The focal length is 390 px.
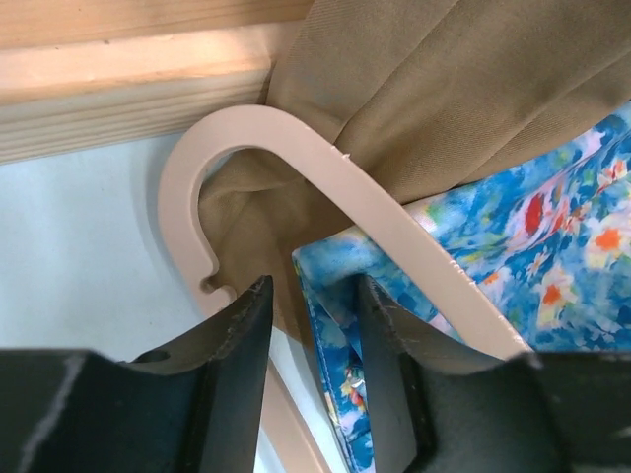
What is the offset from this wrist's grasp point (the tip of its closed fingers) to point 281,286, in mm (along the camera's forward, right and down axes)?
(28, -15, 4)

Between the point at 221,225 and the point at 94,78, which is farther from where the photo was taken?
the point at 221,225

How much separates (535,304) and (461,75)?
147 mm

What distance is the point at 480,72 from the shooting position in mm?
130

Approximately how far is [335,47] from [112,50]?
71 mm

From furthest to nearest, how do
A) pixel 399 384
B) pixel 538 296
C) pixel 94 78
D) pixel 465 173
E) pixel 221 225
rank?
pixel 538 296, pixel 221 225, pixel 465 173, pixel 94 78, pixel 399 384

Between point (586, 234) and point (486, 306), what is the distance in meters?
0.161

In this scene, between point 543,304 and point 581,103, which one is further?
point 543,304

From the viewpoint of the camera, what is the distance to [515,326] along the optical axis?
21.0 cm

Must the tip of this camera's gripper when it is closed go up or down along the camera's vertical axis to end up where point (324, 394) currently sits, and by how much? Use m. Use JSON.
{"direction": "down", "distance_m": 0.053}

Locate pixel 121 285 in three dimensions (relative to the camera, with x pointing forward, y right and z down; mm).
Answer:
(162, -83, 19)

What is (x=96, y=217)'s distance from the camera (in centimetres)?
16.1

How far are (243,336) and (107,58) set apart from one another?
99 mm

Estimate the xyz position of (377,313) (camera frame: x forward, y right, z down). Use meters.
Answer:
(0.106, 0.016, 0.020)

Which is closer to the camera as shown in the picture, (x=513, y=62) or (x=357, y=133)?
(x=513, y=62)

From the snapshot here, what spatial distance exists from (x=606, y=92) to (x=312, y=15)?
10.3 cm

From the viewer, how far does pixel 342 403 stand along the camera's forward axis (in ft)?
0.576

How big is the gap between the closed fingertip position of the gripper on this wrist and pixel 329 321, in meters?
0.021

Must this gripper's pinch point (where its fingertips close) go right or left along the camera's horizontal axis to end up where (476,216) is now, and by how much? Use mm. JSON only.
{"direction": "right", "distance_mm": 64}

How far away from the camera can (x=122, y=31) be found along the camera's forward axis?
16.8cm

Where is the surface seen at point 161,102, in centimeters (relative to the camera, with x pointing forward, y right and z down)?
(14.2, -5.9, -5.1)

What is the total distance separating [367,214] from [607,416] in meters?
0.104

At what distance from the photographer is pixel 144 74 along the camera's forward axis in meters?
0.124

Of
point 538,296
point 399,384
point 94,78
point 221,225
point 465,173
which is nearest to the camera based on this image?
point 399,384

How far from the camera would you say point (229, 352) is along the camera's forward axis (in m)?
0.078

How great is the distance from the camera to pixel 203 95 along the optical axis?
0.146 meters

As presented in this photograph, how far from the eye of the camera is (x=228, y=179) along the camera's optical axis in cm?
16.8
